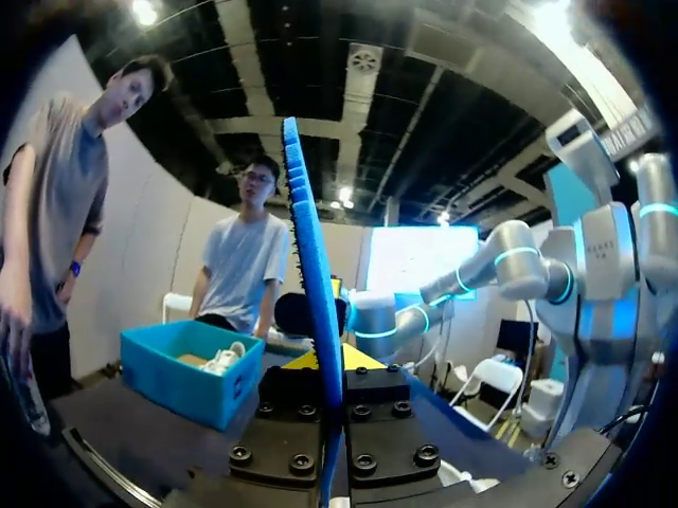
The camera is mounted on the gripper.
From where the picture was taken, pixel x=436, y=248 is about 183.1 cm away.
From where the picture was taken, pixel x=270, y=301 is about 99.6 cm away.
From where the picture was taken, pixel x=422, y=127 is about 338.3 cm away.
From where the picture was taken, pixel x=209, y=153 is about 457.1 cm away.
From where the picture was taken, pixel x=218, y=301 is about 97.0 cm away.
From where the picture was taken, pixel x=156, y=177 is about 144.1 cm away.
